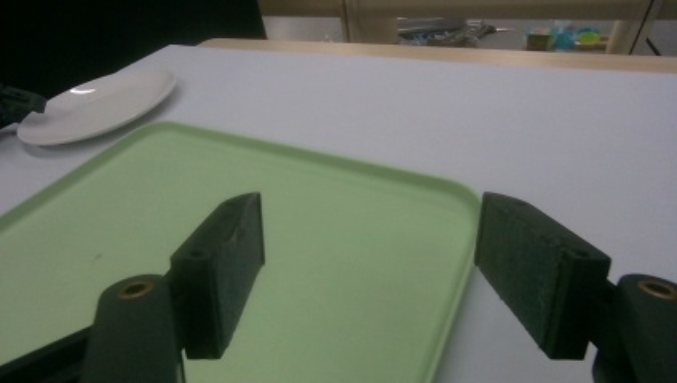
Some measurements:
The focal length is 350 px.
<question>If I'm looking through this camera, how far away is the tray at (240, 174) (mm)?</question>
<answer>320 millimeters</answer>
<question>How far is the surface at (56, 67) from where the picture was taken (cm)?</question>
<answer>61.0 centimeters</answer>
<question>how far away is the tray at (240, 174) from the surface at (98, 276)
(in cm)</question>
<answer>13.5 centimeters</answer>
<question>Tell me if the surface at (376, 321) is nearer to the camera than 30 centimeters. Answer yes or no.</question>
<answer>Yes</answer>
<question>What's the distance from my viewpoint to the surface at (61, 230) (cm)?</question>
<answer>29.8 centimeters</answer>
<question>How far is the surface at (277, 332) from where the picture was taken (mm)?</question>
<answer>211 millimeters</answer>
